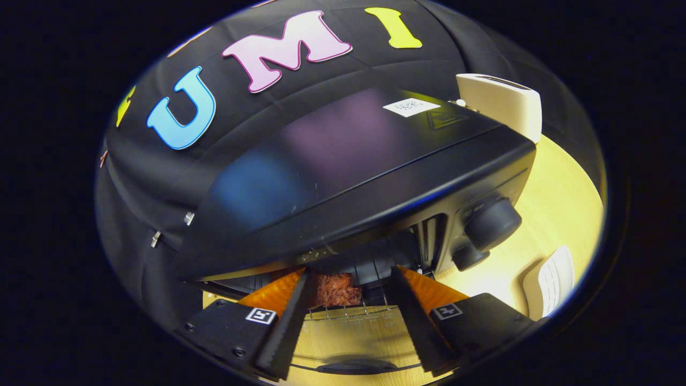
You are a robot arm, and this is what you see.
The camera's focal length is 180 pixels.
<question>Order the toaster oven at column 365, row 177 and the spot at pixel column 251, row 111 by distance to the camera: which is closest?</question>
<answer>The toaster oven at column 365, row 177.</answer>
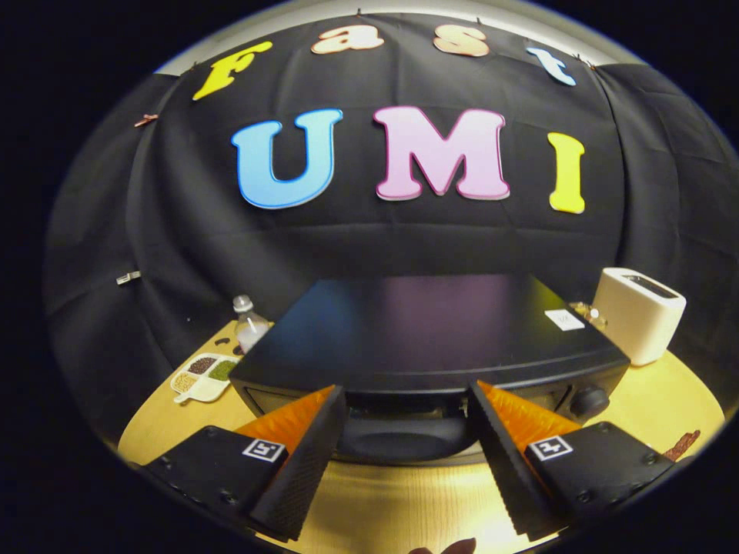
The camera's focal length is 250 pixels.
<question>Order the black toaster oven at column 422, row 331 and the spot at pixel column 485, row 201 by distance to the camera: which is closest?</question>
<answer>The black toaster oven at column 422, row 331.</answer>
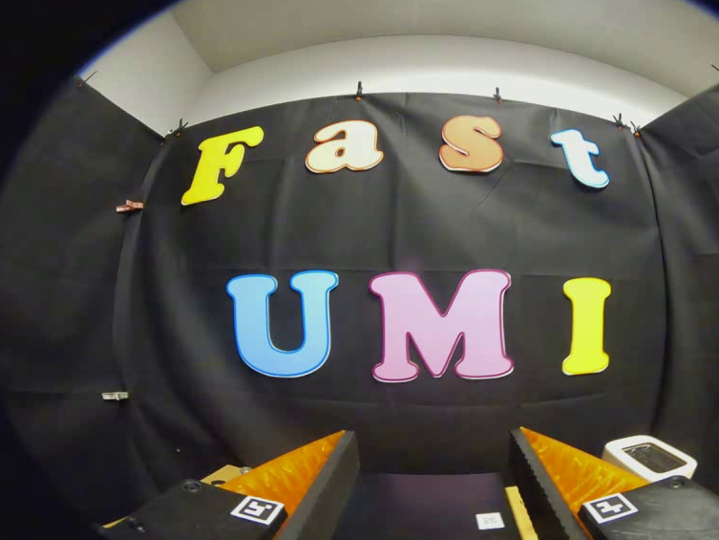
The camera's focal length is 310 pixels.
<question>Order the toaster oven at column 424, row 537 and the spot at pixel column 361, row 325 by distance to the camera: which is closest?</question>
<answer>The toaster oven at column 424, row 537.</answer>
